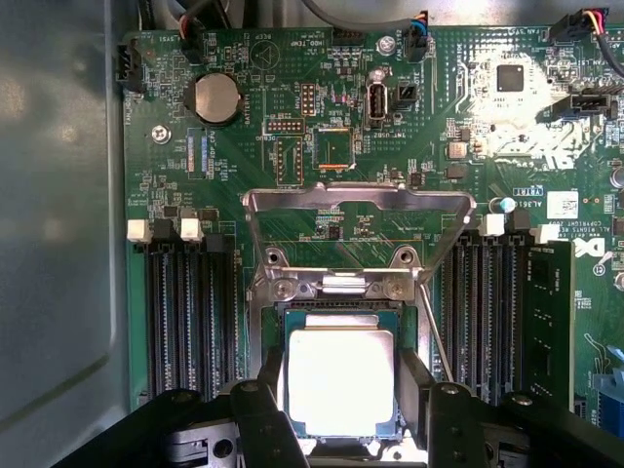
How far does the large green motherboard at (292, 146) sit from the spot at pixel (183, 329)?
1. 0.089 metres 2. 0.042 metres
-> 1
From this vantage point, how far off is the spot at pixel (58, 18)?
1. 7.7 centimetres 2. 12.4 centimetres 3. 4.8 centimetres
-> 2
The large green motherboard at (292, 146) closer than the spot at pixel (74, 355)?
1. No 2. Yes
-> 1
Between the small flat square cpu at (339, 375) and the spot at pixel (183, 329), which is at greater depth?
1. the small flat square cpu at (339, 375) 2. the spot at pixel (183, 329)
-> 2
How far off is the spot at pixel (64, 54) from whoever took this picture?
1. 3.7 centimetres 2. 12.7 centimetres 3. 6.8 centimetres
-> 2
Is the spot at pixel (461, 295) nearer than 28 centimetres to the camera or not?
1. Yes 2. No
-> 1
